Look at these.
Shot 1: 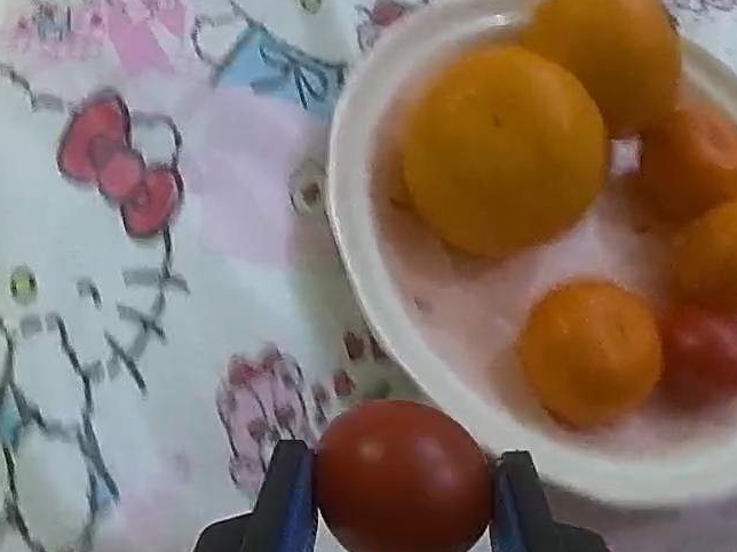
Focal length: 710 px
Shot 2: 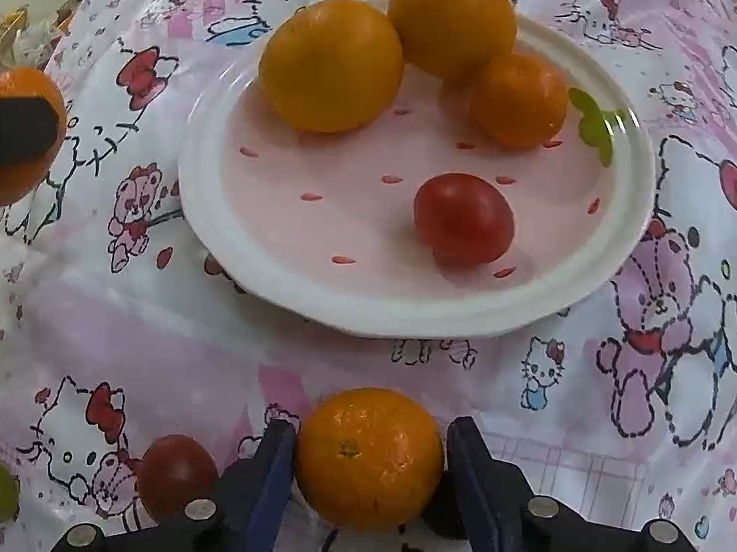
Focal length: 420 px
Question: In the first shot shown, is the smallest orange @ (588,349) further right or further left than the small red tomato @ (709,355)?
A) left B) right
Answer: A

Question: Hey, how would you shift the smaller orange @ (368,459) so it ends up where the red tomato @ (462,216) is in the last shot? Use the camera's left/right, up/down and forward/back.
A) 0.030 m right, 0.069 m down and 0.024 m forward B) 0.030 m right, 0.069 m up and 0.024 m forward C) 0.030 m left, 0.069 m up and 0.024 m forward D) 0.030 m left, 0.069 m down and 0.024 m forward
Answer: B

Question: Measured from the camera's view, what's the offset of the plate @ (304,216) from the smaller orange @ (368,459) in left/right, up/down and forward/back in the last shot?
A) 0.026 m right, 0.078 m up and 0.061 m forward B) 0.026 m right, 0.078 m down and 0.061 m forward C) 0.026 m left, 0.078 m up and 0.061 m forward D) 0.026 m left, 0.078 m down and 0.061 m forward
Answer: C

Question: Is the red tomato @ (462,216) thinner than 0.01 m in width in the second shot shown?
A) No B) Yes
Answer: A

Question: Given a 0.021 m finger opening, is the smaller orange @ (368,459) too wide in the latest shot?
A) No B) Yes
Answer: B

